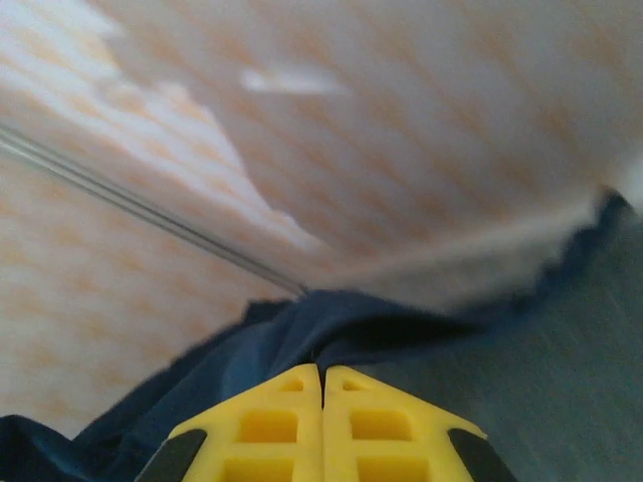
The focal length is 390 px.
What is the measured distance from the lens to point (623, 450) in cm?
37.8

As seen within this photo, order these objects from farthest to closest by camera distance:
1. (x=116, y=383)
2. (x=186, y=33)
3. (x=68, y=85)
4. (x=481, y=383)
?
(x=116, y=383) > (x=68, y=85) > (x=481, y=383) > (x=186, y=33)

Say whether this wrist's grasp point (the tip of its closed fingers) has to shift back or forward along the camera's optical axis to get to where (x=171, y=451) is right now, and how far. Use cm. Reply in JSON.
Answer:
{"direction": "back", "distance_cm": 3.6}

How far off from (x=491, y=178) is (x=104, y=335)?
739 mm

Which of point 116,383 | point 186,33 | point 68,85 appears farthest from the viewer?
point 116,383

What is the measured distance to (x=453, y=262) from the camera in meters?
0.659

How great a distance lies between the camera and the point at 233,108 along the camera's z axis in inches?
21.33

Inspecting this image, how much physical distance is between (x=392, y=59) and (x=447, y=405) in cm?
44.8

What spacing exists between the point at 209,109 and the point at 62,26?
19.6 cm

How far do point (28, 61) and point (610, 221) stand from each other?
815 millimetres

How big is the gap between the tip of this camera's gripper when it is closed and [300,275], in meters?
0.911

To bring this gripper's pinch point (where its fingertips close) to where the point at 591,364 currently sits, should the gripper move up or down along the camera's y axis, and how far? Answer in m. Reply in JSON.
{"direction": "down", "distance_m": 0.105}

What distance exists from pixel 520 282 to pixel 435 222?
166mm

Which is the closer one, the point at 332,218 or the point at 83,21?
the point at 83,21

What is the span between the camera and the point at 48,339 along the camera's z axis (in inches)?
27.33

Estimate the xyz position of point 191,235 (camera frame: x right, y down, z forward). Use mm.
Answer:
(-303, -5, 886)

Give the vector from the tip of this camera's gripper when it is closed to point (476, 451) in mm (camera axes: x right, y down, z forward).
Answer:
(22, -4, -36)

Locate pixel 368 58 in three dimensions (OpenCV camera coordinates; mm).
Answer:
(46, -195, 425)

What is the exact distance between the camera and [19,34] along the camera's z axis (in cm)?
51.4

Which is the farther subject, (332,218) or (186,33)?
(332,218)

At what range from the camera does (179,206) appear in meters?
0.830

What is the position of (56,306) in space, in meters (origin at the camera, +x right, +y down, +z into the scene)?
(-0.493, 0.127, 0.713)

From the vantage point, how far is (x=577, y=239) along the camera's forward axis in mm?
512

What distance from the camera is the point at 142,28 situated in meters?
0.462

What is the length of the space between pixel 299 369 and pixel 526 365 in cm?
48.9

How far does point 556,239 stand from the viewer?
53.6cm

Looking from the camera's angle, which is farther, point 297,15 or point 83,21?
point 83,21
